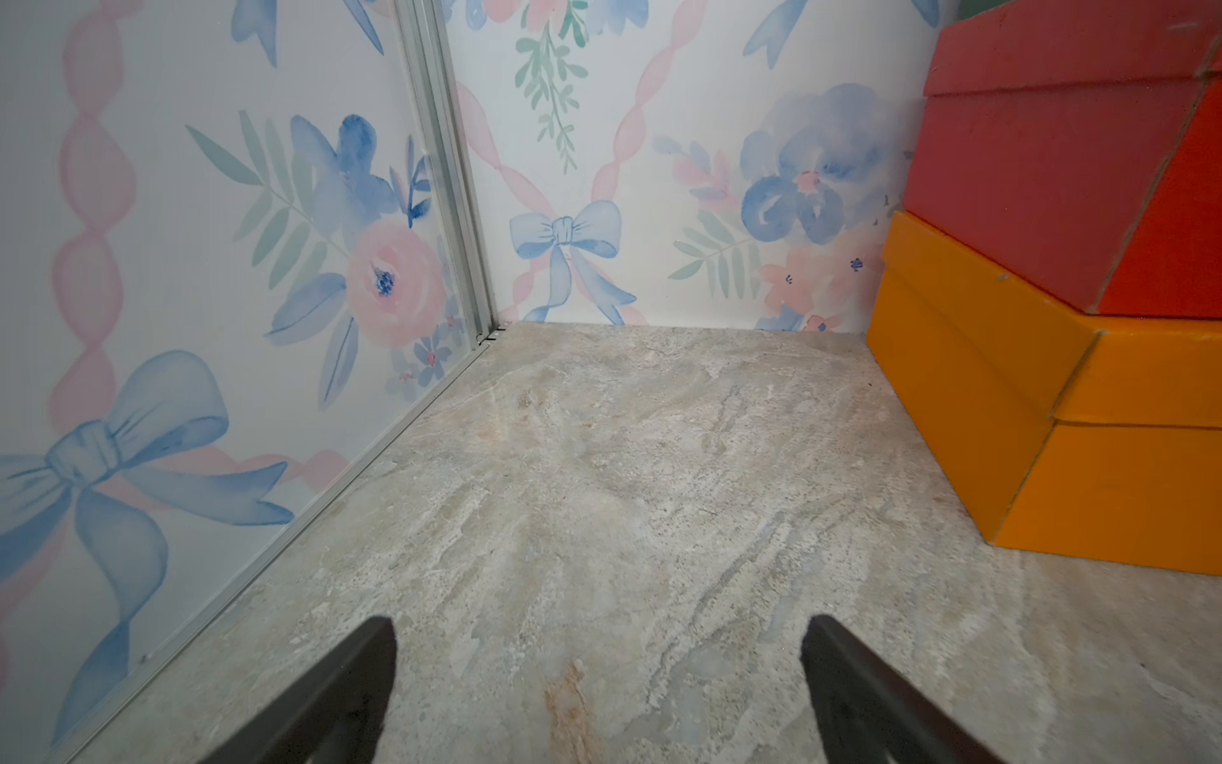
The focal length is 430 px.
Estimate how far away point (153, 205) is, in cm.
24.5
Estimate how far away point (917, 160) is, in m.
0.347
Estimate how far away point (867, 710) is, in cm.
7.3
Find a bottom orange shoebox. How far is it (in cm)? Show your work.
Position in the image: (1063, 407)
Endpoints: (1006, 546), (1085, 315)
Size in the image = √((1085 − 1006)² + (546 − 315)²) = 244 px
Physical size ≈ 11.4 cm
Depth = focal length × physical size ÷ size in the image = 430 × 11.4 ÷ 244 = 20.1 cm
